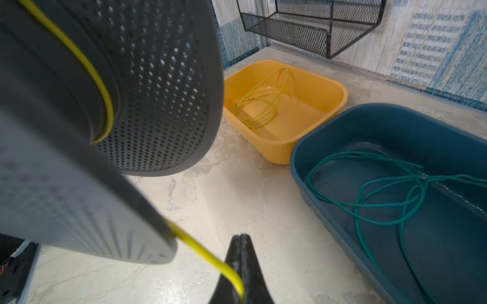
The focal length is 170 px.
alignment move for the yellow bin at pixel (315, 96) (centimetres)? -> 14.3 cm right, 2.7 cm up
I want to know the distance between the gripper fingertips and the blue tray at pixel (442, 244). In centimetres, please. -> roughly 22.1 cm
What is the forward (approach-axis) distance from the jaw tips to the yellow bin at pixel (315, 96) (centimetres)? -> roughly 26.6 cm
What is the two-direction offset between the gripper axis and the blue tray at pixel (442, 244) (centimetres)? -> 20.4 cm right, 6.9 cm down
